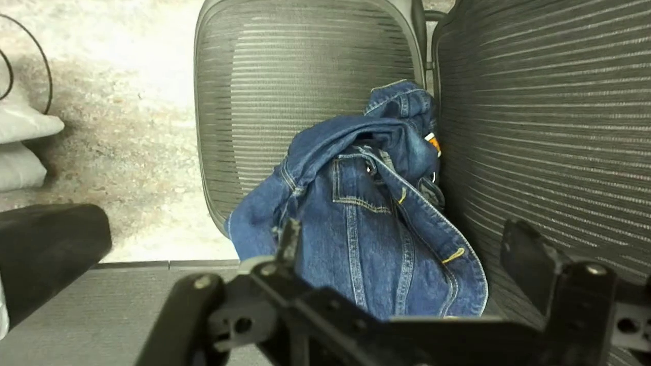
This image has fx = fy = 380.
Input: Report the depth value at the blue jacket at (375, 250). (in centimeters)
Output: 43.4 centimeters
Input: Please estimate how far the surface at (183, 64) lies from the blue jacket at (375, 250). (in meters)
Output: 0.980 meters
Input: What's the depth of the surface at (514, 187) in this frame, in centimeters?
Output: 46.1 centimeters
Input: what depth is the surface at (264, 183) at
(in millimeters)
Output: 571 millimeters
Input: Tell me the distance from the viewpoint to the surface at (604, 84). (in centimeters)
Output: 35.2 centimeters
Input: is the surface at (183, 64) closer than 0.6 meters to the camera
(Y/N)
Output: N
